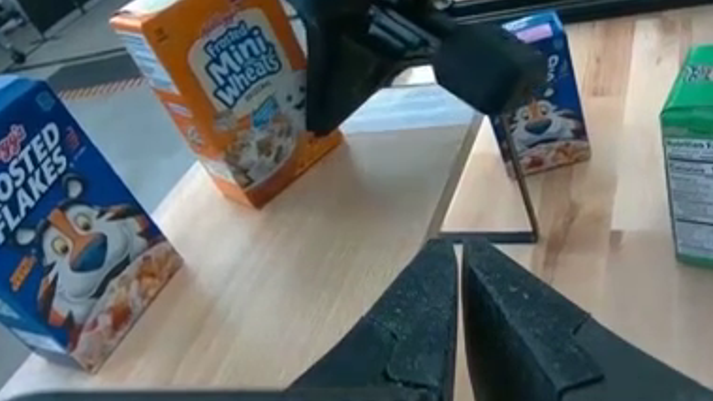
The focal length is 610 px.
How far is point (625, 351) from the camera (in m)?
0.066
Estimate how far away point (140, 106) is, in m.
3.148
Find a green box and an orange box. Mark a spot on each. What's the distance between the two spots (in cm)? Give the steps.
Green box: at (712, 115), depth: about 32.0 cm
Orange box: at (202, 29), depth: about 30.0 cm
Difference in the image plane: about 26.5 cm
Depth difference = 32.0 - 30.0 = 2.0 cm
Total distance = sqrt(difference in the image plane^2 + depth difference^2) = sqrt(26.5^2 + 2.0^2) = 26.6 cm
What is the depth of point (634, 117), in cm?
53.2
